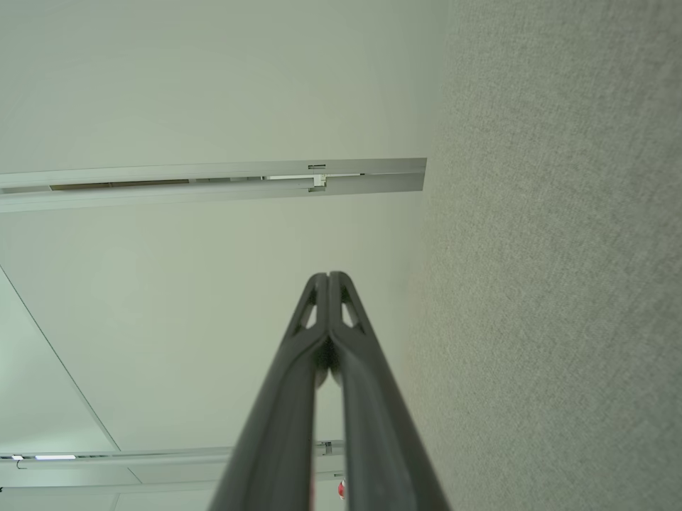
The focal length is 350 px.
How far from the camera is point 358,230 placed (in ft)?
2.675

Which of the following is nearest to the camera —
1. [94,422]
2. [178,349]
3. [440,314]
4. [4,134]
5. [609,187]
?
[609,187]

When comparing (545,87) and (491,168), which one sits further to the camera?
(491,168)

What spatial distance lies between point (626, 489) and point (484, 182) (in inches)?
7.44

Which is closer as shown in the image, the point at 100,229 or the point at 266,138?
the point at 266,138

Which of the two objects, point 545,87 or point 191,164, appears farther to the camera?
point 191,164

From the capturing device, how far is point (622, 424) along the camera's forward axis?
158 millimetres

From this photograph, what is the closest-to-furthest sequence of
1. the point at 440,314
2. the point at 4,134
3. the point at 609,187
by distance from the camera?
the point at 609,187 < the point at 440,314 < the point at 4,134

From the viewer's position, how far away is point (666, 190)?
0.135 m

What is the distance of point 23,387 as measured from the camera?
99.6cm

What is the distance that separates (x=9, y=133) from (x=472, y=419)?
2.939 feet

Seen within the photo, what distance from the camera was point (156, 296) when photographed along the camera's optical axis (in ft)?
2.830

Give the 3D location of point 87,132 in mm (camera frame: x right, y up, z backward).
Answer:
(-487, 237, -635)

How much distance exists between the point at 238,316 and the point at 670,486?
0.888 m

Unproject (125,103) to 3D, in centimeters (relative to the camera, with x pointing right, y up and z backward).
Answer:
(-39.7, 28.0, -61.6)

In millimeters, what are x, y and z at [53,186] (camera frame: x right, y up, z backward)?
(-604, 146, -691)

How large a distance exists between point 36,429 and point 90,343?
1.753 feet

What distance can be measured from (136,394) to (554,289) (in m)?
1.225

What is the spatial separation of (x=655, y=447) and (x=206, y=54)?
2.327ft

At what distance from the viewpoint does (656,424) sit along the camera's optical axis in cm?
14.3

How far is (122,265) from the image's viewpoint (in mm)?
802

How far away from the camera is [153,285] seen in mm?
844

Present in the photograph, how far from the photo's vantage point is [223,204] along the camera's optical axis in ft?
2.453
